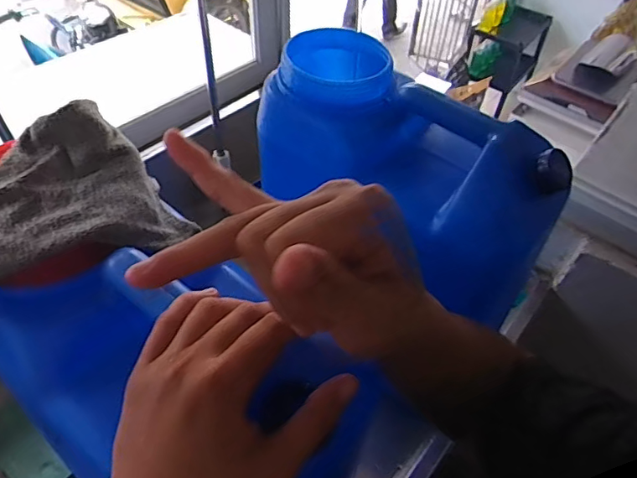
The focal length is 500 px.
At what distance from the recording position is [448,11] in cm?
258.1

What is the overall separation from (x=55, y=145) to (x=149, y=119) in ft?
2.04

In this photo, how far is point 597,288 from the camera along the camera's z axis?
74.0 centimetres

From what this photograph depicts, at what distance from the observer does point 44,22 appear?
226.4cm

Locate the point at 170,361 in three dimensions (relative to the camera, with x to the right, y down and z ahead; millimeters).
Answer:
(-75, 62, 261)

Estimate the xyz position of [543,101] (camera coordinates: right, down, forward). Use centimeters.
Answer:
(68.1, -41.5, 146.0)

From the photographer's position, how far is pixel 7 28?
7.239 feet

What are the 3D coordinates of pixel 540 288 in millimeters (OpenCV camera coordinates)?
(372, 82, 810)

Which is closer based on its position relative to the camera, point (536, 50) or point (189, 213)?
point (189, 213)

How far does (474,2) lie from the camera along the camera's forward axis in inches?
94.40

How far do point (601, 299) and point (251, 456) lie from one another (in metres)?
0.69

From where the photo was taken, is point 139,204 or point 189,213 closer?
point 139,204

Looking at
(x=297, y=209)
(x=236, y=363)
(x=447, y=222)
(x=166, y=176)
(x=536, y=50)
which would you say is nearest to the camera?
(x=297, y=209)

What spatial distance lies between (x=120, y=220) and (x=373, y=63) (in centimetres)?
32.6

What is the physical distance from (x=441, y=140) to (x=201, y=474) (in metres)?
0.37

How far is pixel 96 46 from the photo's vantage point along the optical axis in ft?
5.94

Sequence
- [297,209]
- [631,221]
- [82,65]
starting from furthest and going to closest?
[82,65] > [631,221] > [297,209]

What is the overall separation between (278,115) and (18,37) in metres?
2.23

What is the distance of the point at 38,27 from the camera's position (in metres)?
2.26

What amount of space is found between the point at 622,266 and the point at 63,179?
71.0 centimetres

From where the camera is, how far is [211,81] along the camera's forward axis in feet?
2.40

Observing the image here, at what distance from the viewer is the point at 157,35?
1.71 m

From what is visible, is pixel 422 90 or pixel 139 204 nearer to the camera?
pixel 139 204
